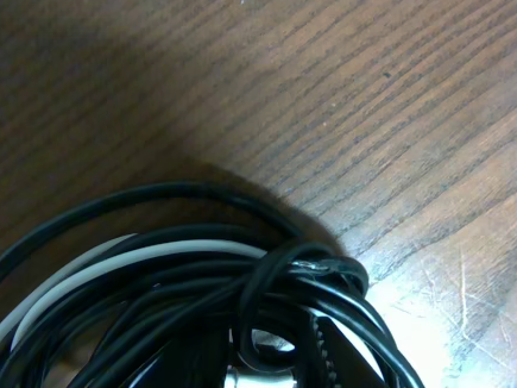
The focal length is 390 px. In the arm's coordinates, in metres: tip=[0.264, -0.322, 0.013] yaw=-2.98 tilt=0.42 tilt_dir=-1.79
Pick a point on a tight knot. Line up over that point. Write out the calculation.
Tight knot: at (294, 268)
Going straight down, the gripper lands at: (253, 327)
Error right in the picture ≈ 0.011 m
Error up in the picture ≈ 0.014 m
Picture right, in the arm's axes = (cos(yaw), sin(yaw)) = (cos(-2.98), sin(-2.98)) = (-0.987, -0.161)
Picture up, in the arm's axes = (-sin(yaw), cos(yaw)) = (0.161, -0.987)
Move = error right × picture right + error up × picture up = 0.011 × (-0.987, -0.161) + 0.014 × (0.161, -0.987) = (-0.009, -0.016) m
Goal = tip + move = (0.264, -0.322) + (-0.009, -0.016) = (0.255, -0.338) m
Distance to move = √((-0.009)² + (-0.016)²) = 0.018 m
Already lined up (within 0.02 m)? 0.018 < 0.02, so yes
